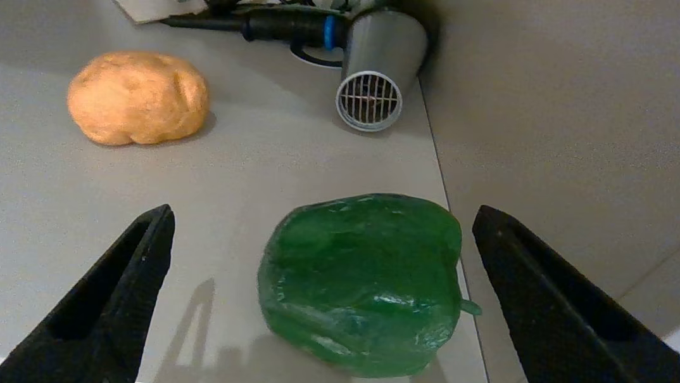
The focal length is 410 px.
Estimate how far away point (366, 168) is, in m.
0.345
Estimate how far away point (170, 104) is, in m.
0.310
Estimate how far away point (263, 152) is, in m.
0.338
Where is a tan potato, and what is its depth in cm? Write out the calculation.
Position in the image: (137, 92)
Endpoints: (67, 98), (208, 98)
Size in pixels = 208 - 67 = 141 px
Actual size ≈ 10.2 cm
Depth = focal length * actual size / size in pixels = 410 * 10.2 / 141 = 29.7 cm
